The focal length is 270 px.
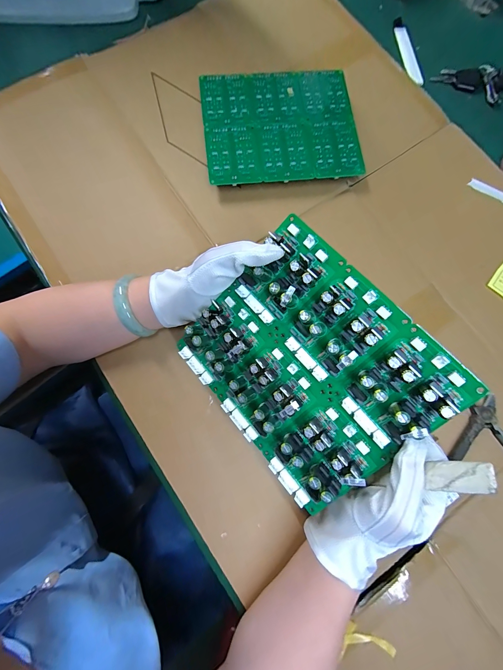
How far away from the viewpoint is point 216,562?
0.30 metres

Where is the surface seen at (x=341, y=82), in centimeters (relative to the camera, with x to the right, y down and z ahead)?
(13.1, -36.8, 39.6)

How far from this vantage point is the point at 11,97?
38.8 centimetres

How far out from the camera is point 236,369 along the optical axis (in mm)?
272

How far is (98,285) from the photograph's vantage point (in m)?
0.28

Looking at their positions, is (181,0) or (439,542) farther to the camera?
(181,0)

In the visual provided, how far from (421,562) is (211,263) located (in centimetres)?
38.5

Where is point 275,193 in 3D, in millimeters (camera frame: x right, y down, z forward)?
(33, -198, 380)

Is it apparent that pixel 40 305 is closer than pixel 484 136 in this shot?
Yes

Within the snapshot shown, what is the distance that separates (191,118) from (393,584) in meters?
0.76

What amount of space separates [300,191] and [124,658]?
516 mm

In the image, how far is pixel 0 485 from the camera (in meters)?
0.23

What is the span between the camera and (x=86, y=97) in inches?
16.57

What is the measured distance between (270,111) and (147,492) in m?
0.58

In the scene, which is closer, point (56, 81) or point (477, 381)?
point (477, 381)

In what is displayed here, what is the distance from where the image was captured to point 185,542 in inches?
14.67

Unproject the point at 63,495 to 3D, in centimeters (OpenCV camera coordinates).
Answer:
(-20.0, 17.0, 28.8)

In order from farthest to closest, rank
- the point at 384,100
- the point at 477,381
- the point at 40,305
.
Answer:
the point at 384,100 > the point at 40,305 > the point at 477,381

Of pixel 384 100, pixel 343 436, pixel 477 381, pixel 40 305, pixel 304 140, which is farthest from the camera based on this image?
pixel 384 100

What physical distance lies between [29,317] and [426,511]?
0.41 meters

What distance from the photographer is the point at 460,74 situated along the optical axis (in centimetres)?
43.6

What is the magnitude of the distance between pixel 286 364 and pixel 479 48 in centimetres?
66.5

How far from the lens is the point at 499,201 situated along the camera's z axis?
1.275ft
